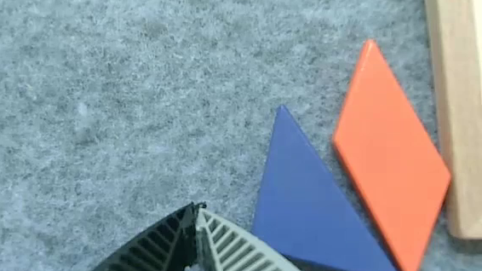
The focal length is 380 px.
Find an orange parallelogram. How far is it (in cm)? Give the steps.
Position in the image: (390, 157)
Edges: (354, 180), (430, 139)
Size in pixels = √((430 - 354)² + (180 - 139)²) = 86 px
True size ≈ 2.5 cm
Depth = focal length · true size / size in pixels = 380 · 2.5 / 86 = 11.0 cm
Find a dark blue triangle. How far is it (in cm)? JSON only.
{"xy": [306, 219], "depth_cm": 11.7}
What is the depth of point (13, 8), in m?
0.145
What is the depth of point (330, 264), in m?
0.116
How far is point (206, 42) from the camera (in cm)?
13.4
